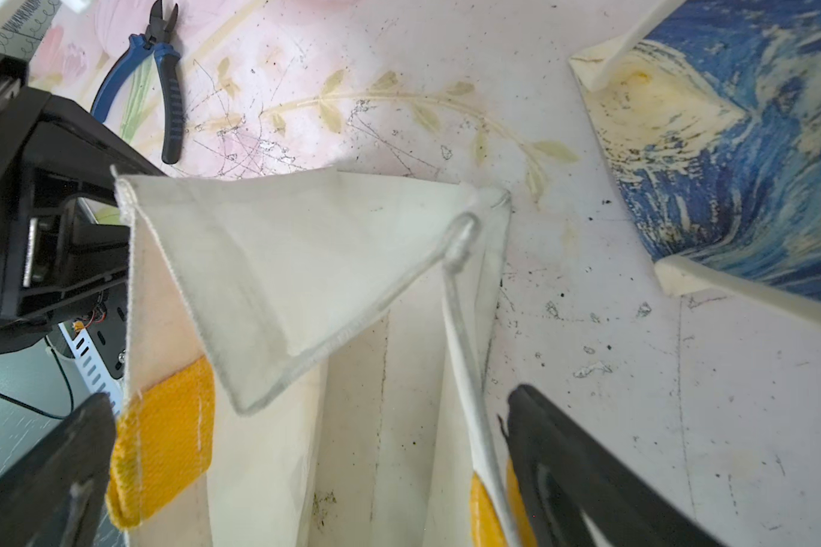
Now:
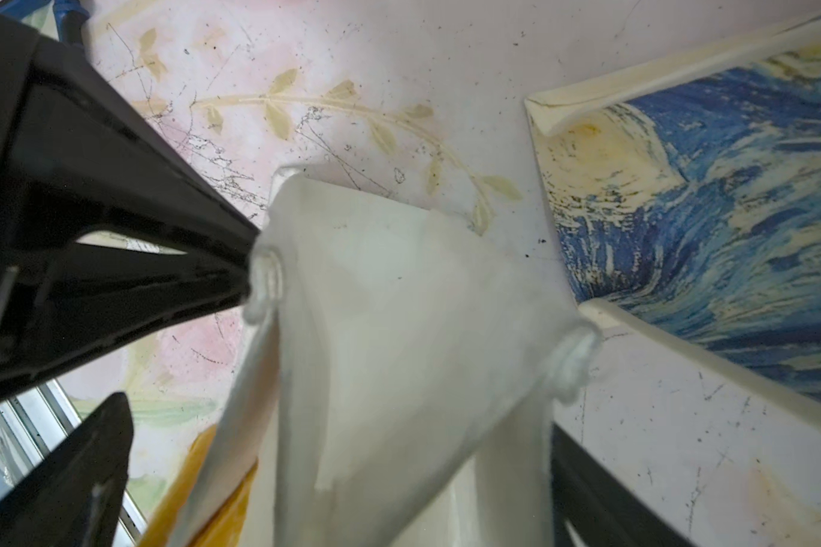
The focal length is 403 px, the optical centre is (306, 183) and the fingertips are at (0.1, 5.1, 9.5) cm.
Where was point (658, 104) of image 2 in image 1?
[675, 33]
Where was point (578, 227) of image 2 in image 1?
[641, 181]
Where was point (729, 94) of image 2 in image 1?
[726, 7]
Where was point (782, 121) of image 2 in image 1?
[785, 22]
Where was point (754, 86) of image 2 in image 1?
out of view
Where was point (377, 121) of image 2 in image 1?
[420, 104]
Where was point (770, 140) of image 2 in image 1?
[790, 45]
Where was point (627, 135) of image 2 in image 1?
[668, 74]
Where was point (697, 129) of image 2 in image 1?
[723, 51]
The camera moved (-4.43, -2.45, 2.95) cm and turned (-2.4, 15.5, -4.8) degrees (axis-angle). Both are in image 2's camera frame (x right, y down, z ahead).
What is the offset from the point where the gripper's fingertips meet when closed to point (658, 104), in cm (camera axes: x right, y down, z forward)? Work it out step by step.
Match in image 1: (675, 33)
Lens distortion: small
With the camera's turn undone = (675, 33) rotated by (2.4, -15.5, 4.8) degrees = (524, 64)
Shift in x = 524 − 658 = -134 px
Pixels from centre = 524 − 306 = 218 px
Depth = (focal length × move right − pixels from centre × move ahead) ÷ shift = (403 × (-4.43) − 218 × 2.95) ÷ (-134) = (-1785.29 − 643.1) ÷ (-134) = -2428.39 ÷ (-134) = 18.1 cm
Right of the camera ≈ 15.9 cm
Down from the camera ≈ -3.3 cm
Offset = (right, down, depth) − fingertips = (15.9, -3.3, 18.1) − (0.1, 5.1, 9.5) = (15.8, -8.4, 8.6) cm
Would closing now pinch that exact spot? no
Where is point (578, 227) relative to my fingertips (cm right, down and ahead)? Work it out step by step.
Match in image 1: (641, 181)
Lens distortion: small
With the camera's turn undone = (641, 181) rotated by (2.4, -15.5, 4.8) degrees = (487, 185)
Shift in x = 487 − 578 = -91 px
Pixels from centre = 487 − 306 = 181 px
Depth = (focal length × move right − pixels from centre × move ahead) ÷ shift = (403 × (-4.43) − 181 × 2.95) ÷ (-91) = (-1785.29 − 533.95) ÷ (-91) = -2319.24 ÷ (-91) = 25.5 cm
Right of the camera ≈ 17.3 cm
Down from the camera ≈ 2.6 cm
Offset = (right, down, depth) − fingertips = (17.3, 2.6, 25.5) − (0.1, 5.1, 9.5) = (17.2, -2.5, 16.0) cm
Would closing now pinch that exact spot? no
